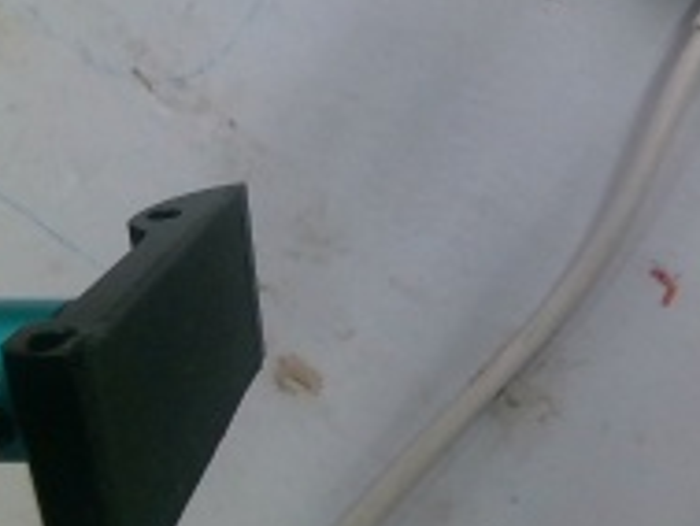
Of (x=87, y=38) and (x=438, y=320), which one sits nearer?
(x=438, y=320)

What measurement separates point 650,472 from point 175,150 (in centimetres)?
17.2

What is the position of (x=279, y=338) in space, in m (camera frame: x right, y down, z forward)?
(-0.020, 0.022, 0.250)

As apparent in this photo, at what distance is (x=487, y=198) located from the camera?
0.770 ft

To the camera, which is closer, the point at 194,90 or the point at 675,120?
the point at 675,120

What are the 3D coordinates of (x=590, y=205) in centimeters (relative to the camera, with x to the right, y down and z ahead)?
(7.0, -1.7, 22.7)

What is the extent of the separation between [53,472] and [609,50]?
0.20 m

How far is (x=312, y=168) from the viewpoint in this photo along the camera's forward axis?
24.9 centimetres

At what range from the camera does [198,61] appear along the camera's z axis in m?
0.26

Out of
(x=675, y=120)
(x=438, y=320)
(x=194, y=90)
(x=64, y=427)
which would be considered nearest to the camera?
(x=64, y=427)

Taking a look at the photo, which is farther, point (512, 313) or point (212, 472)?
point (212, 472)

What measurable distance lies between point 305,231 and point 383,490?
0.08m

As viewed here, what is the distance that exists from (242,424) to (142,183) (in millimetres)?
80

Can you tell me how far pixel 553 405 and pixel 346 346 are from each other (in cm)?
6.4

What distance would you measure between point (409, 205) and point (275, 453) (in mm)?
84

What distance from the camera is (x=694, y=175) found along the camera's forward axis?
21.9 cm

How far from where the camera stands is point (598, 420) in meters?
0.23

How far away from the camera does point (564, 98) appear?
9.01 inches

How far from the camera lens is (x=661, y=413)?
0.723 ft

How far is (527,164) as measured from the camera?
232 millimetres

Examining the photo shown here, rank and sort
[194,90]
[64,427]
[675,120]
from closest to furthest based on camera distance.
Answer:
[64,427] → [675,120] → [194,90]

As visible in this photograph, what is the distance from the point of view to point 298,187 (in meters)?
0.25

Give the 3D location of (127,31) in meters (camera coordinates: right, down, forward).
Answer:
(-0.069, -0.073, 0.266)
